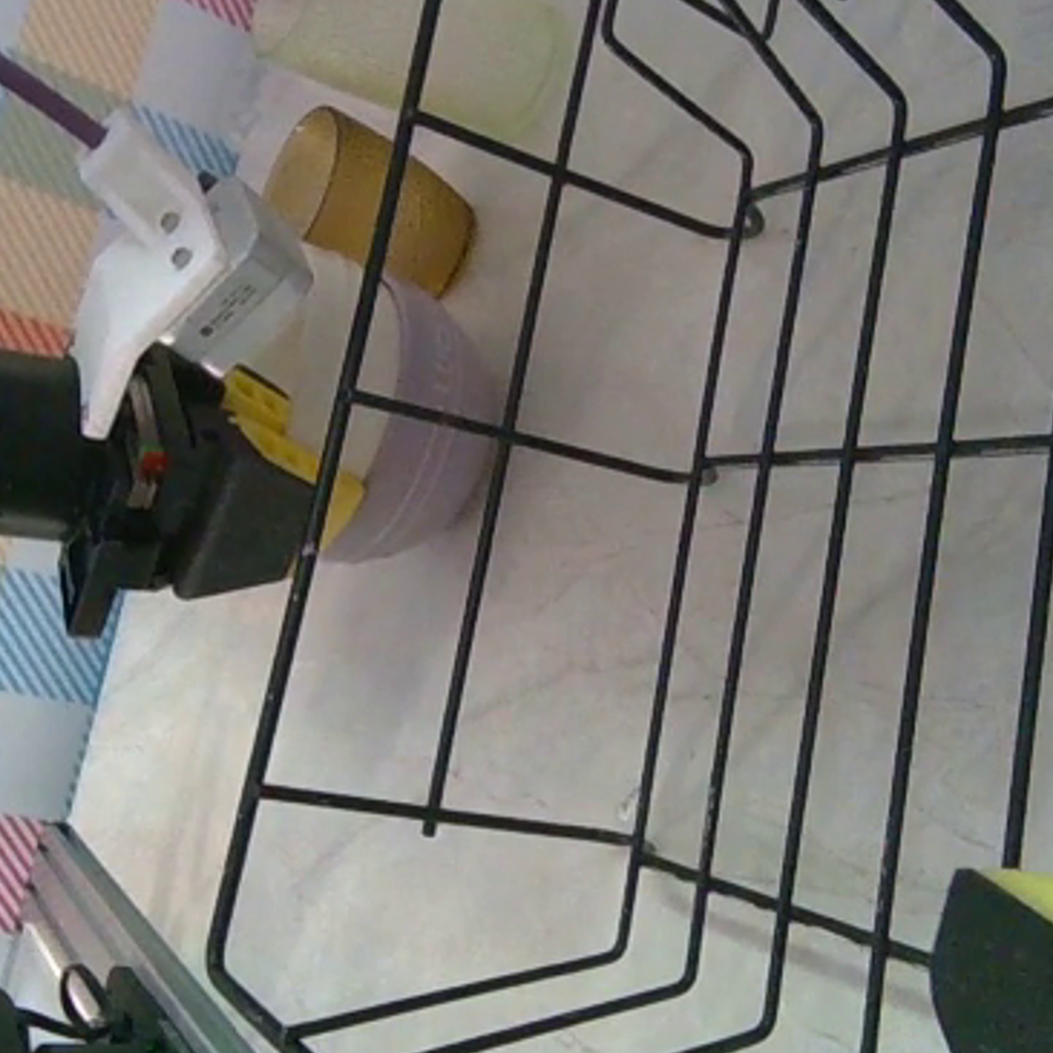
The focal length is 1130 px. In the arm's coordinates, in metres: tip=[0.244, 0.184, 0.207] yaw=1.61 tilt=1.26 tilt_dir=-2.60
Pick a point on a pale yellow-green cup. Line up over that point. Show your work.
Pale yellow-green cup: pixel (389, 1)
Going straight down, the gripper lands: right of the picture
Error right in the picture ≈ -0.139 m
Error up in the picture ≈ 0.365 m
Picture right, in the arm's axes = (cos(yaw), sin(yaw)) = (cos(1.61), sin(1.61)) = (-0.039, 0.999)
Picture up, in the arm's axes = (-sin(yaw), cos(yaw)) = (-0.999, -0.039)
Move = error right × picture right + error up × picture up = -0.139 × (-0.039, 0.999) + 0.365 × (-0.999, -0.039) = (-0.359, -0.153) m
Target = tip + move = (0.244, 0.184) + (-0.359, -0.153) = (-0.115, 0.031) m
Length of the move = √((-0.359)² + (-0.153)²) = 0.390 m
Lined up already (within 0.02 m)? 0.390 ≥ 0.02, so no
